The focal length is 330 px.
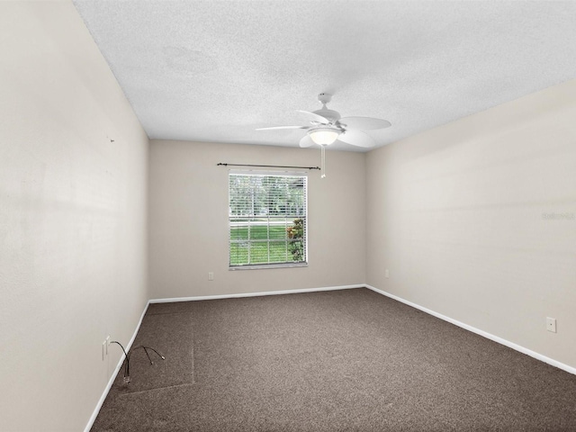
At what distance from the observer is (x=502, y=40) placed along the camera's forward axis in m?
2.11

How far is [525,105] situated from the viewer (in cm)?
305

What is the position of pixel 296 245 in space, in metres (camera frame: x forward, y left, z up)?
(5.46, -0.14, -0.49)

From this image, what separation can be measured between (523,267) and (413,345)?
1.25m

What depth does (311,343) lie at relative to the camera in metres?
3.27

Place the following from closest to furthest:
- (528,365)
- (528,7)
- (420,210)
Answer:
(528,7) < (528,365) < (420,210)

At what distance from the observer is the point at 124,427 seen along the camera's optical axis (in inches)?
77.3

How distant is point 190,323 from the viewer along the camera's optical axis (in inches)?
153

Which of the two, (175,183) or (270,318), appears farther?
(175,183)

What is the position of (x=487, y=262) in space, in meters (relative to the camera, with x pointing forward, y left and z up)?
(3.42, -2.07, -0.48)

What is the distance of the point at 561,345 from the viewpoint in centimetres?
275

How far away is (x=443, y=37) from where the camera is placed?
205 cm

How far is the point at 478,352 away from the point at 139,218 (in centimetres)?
385

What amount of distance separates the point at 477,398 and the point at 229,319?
269cm

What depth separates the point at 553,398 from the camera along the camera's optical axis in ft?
7.45

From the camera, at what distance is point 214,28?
194cm

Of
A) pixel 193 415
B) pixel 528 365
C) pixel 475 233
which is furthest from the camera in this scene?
pixel 475 233

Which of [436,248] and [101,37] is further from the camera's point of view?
[436,248]

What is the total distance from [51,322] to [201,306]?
3.21 m

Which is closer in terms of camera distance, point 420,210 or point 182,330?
point 182,330

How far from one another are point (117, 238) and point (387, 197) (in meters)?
3.84

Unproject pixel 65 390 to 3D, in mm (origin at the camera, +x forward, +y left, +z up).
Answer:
(1621, 1096, -857)

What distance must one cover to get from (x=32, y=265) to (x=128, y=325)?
2.11m
